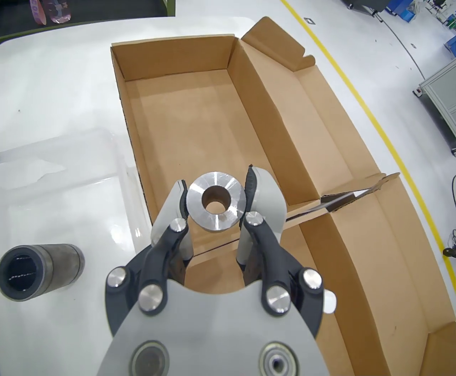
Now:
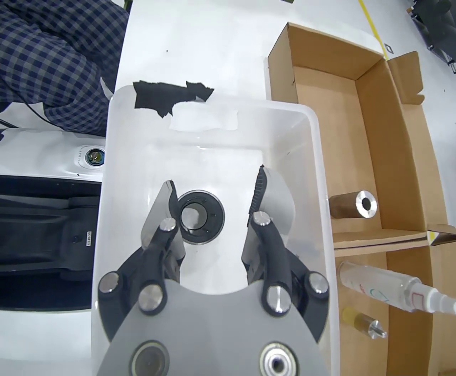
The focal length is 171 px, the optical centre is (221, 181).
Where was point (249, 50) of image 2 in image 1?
[104, 79]
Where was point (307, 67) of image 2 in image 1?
[168, 74]
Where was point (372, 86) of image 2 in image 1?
[238, 69]
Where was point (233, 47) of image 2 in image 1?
[85, 82]
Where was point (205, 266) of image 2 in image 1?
[88, 310]
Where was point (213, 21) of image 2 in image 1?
[64, 65]
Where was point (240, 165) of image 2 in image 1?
[106, 196]
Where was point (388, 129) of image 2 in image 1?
[260, 105]
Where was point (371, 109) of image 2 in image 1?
[244, 91]
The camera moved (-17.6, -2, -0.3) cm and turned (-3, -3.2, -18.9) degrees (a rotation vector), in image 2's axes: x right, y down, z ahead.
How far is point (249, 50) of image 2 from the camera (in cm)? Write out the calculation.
Same point in image 1: (104, 79)
Lens distortion: too large to triangulate
Depth ≈ 30.1 cm
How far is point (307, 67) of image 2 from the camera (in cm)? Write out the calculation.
Same point in image 1: (168, 74)
Lens distortion: too large to triangulate
Depth ≈ 31.3 cm
